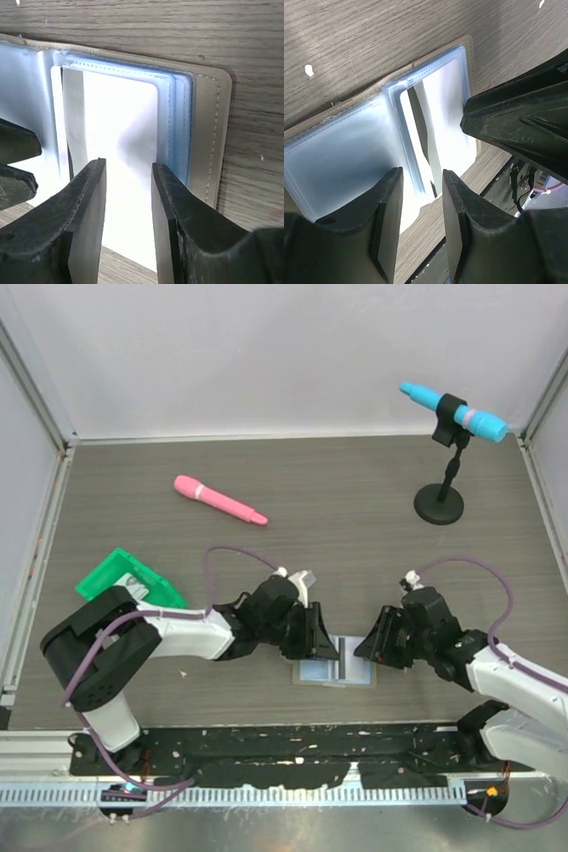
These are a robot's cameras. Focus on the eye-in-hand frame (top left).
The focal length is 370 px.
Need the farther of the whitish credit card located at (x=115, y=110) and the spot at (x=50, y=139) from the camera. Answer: spot at (x=50, y=139)
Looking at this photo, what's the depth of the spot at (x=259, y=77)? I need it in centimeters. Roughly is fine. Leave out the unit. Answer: 12
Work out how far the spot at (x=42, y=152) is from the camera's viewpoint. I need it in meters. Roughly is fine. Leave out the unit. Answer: 0.19
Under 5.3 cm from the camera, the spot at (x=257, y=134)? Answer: nope
